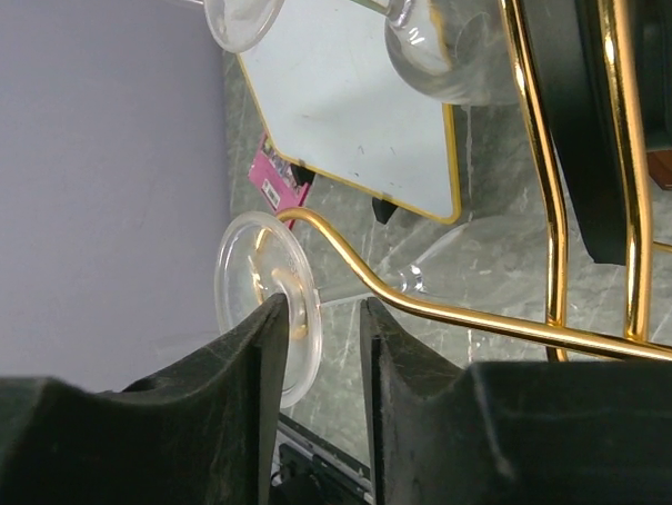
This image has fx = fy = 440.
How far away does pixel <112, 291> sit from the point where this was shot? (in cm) 71.0 cm
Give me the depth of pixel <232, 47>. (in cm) 15.6 cm
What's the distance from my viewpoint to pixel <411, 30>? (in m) 0.204 m
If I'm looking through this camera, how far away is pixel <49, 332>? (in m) 0.659 m
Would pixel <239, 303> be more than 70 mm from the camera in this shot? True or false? True
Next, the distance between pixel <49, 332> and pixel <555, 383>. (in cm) 77.8 cm
